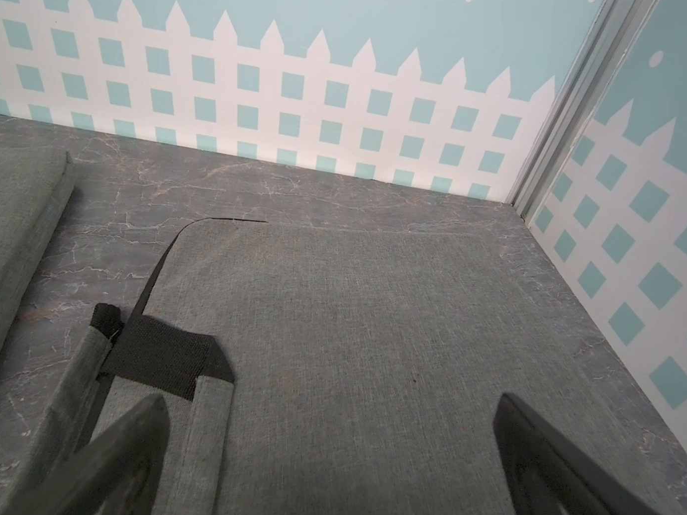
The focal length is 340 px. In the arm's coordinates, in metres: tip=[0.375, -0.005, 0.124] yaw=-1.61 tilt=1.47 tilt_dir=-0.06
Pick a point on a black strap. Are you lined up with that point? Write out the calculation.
Black strap: at (167, 351)
Going straight down, the gripper lands: below the picture
Gap right in the picture ~ -0.088 m
Gap up in the picture ~ 0.079 m
Picture right, in the arm's axes = (cos(yaw), sin(yaw)) = (cos(-1.61), sin(-1.61)) = (-0.039, -0.999)
Picture up, in the arm's axes = (-sin(yaw), cos(yaw)) = (0.999, -0.039)
Move = gap right * picture right + gap up * picture up = -0.088 * (-0.039, -0.999) + 0.079 * (0.999, -0.039) = (0.082, 0.085) m
New position = tip + move = (0.375, -0.005) + (0.082, 0.085) = (0.457, 0.080) m
Length of the move = sqrt(0.082**2 + 0.085**2) = 0.118 m
Lined up (within 0.02 m)? 0.118 >= 0.02, so no
